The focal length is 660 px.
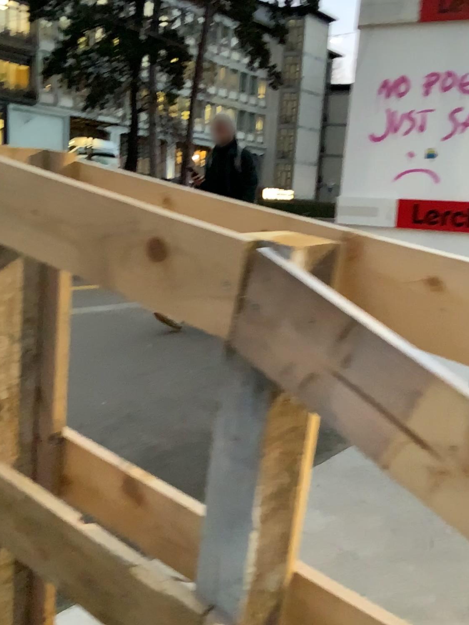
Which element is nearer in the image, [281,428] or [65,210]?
[281,428]

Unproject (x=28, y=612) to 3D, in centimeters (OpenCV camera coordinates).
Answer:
(-41, 60, 133)

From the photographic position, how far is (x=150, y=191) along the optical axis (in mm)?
1021

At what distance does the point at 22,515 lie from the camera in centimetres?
110

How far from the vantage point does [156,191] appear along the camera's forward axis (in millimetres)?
1029

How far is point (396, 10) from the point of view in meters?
3.31

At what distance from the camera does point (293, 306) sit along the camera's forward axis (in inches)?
29.9

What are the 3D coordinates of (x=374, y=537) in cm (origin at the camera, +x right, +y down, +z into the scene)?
(46, 73, 215)

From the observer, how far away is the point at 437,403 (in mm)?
680

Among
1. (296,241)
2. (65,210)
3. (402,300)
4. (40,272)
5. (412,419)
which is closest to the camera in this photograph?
(412,419)

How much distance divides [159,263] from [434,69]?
9.37ft

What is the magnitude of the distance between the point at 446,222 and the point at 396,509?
156 centimetres

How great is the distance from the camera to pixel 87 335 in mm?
4451

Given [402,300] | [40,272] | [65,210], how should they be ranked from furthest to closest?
[40,272], [65,210], [402,300]

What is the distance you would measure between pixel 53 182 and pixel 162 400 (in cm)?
250

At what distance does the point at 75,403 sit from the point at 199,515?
2.45 m

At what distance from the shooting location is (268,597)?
917 mm

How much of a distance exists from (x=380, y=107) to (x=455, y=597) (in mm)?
2425

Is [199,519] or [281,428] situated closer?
[281,428]

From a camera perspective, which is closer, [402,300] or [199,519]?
[402,300]

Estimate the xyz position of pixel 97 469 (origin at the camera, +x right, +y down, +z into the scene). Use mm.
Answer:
(-266, 303, 1288)

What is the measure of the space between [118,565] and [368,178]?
9.47 feet

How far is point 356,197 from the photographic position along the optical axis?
357cm
